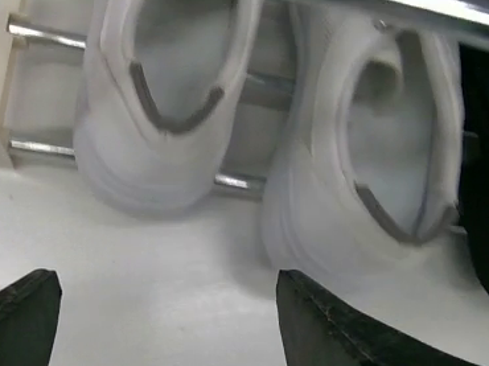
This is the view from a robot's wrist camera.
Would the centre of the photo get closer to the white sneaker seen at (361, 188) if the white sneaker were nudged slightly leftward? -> yes
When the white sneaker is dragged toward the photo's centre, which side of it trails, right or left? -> right
